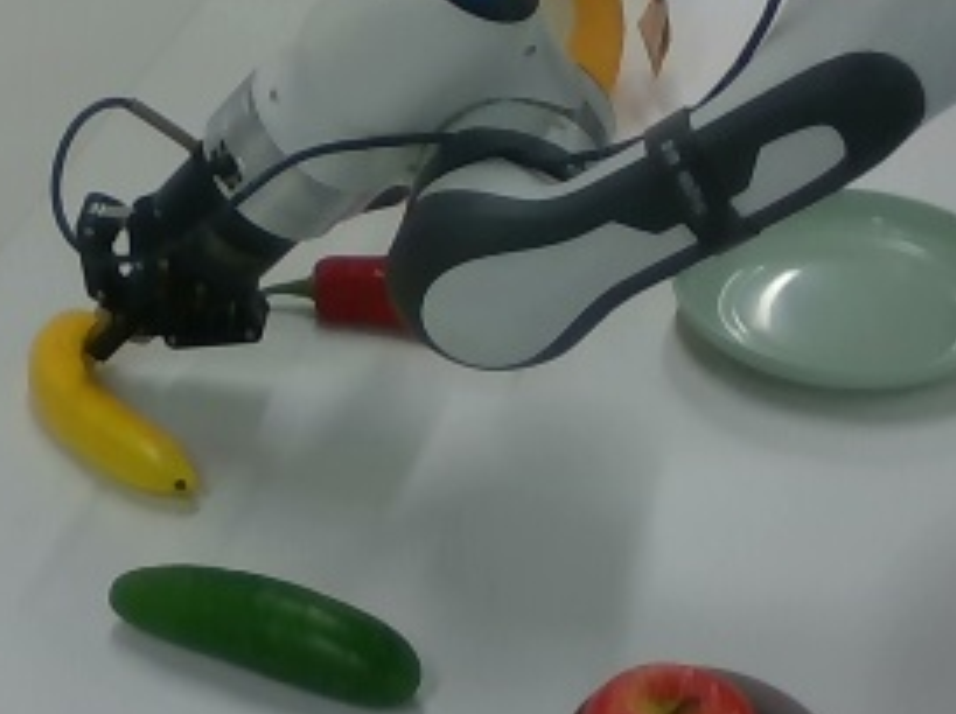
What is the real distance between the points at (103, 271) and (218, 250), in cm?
9.2
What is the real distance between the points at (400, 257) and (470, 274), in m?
0.042
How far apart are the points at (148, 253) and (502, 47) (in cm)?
25.8
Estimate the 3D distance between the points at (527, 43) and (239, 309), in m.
0.261
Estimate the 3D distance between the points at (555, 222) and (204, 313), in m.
0.307
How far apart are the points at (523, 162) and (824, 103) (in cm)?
15.1
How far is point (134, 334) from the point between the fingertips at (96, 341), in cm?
3.2
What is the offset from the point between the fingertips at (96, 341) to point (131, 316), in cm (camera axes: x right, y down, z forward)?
2.2, -1.3, -2.7
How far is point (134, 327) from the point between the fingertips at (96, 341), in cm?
4.2
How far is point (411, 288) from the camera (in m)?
1.009
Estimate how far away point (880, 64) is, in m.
0.909
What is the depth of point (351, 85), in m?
1.024
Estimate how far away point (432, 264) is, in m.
0.994
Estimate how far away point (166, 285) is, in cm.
119.3
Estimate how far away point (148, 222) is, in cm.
116.0
